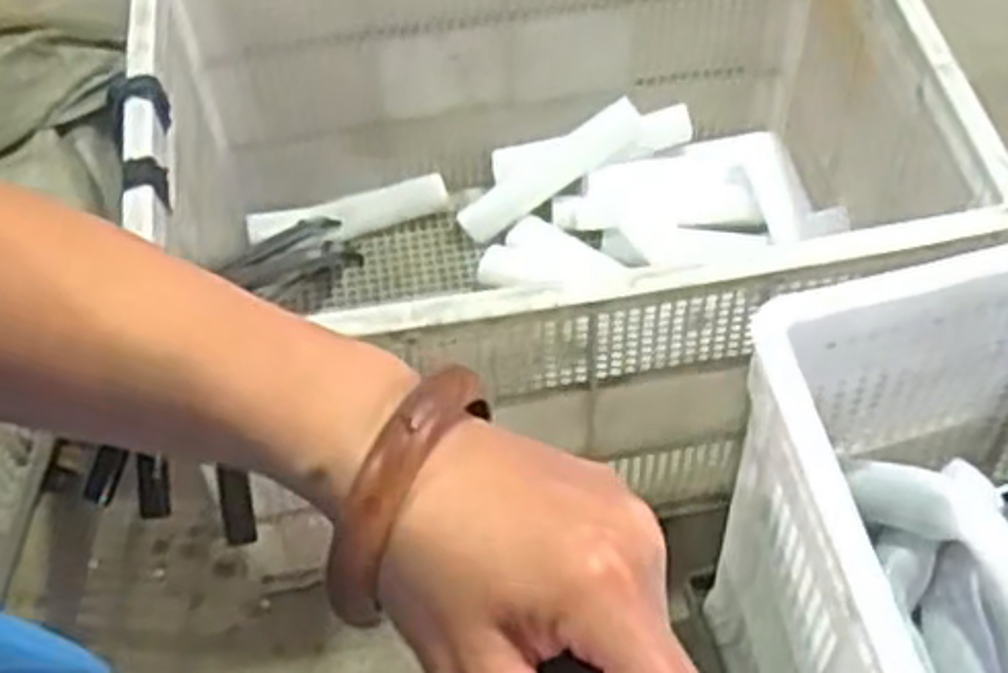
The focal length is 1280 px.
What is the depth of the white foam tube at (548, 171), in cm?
173.3
